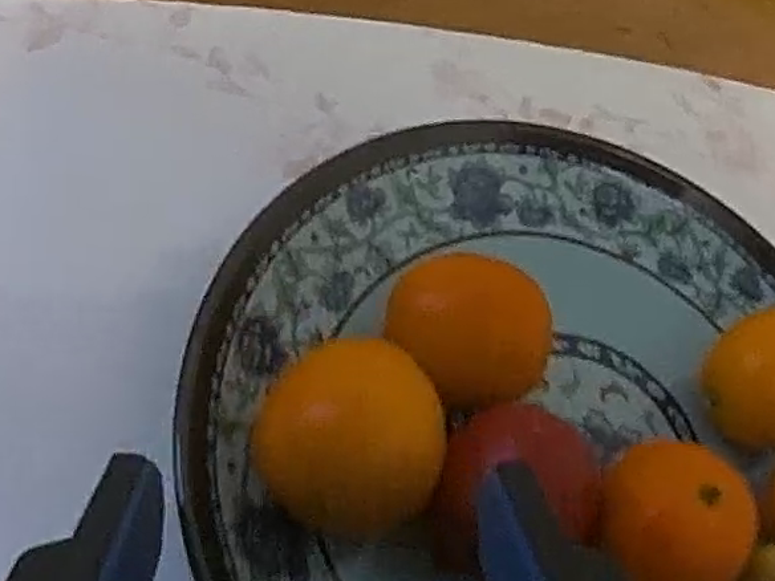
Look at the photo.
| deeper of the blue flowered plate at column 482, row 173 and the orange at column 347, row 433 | blue flowered plate |
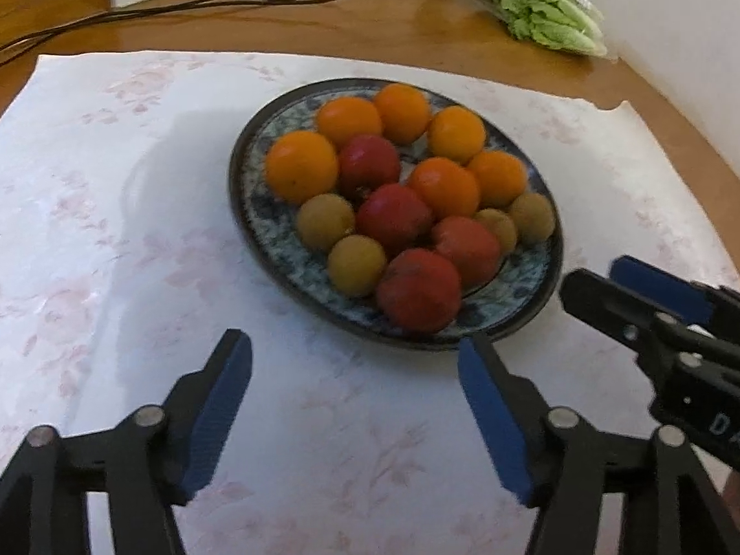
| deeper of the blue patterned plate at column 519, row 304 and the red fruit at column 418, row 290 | blue patterned plate |
